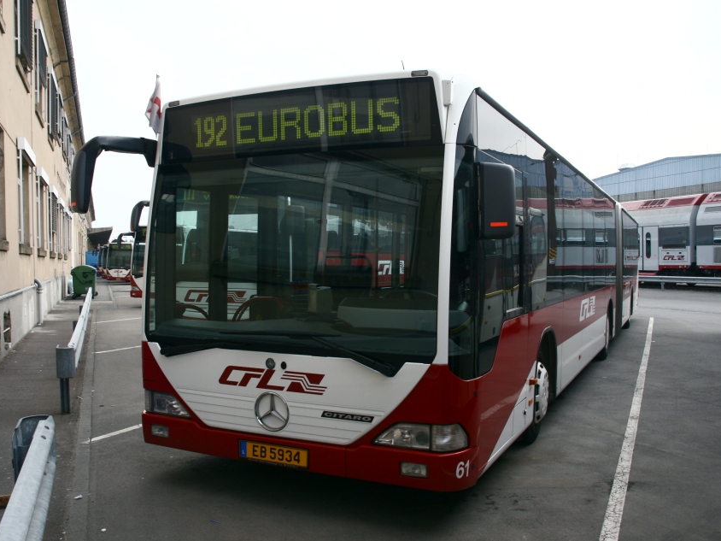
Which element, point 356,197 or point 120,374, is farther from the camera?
point 120,374

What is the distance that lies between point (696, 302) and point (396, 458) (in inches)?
959

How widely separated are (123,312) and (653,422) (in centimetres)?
1826

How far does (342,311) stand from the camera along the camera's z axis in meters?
4.10

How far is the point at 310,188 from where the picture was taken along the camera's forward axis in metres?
4.26

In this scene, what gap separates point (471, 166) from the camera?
404 centimetres

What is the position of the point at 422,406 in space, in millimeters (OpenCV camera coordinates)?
(361, 794, 3876)

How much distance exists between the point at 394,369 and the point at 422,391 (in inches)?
8.2

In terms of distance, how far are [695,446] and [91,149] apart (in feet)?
18.9

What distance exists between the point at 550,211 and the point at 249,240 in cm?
333

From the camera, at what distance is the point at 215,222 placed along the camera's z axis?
462cm

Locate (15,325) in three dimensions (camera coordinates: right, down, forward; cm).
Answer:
(-648, 103, 1231)

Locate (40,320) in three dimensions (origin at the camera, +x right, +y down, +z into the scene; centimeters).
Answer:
(-794, 125, 1625)

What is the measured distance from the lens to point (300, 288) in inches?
167

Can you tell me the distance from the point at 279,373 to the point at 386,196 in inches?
51.6

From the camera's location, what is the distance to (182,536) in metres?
4.07

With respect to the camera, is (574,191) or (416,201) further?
(574,191)

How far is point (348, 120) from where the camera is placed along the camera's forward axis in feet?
13.8

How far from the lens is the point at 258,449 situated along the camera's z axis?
4314 mm

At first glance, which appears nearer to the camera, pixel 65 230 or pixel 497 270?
pixel 497 270

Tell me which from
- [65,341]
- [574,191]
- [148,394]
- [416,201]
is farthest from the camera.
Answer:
[65,341]

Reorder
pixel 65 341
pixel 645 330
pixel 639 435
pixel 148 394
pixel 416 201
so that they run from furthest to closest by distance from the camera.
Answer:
pixel 645 330
pixel 65 341
pixel 639 435
pixel 148 394
pixel 416 201

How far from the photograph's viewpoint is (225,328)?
14.6ft
